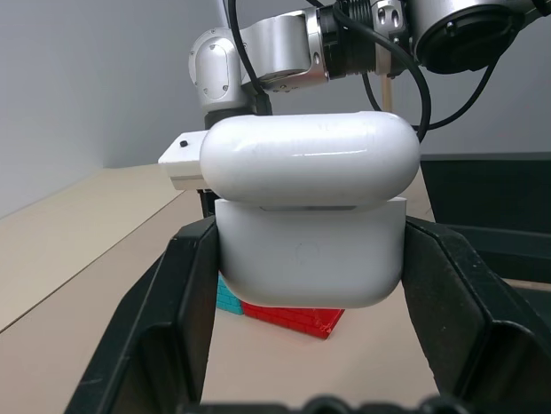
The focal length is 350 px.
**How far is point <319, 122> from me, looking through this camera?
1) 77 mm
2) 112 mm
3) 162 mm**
1

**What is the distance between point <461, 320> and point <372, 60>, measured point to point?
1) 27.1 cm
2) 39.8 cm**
1

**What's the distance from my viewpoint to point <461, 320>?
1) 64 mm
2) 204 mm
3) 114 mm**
1

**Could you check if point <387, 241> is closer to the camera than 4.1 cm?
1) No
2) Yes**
1

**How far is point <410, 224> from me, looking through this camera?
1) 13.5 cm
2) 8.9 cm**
2

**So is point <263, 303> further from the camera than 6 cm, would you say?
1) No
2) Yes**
2

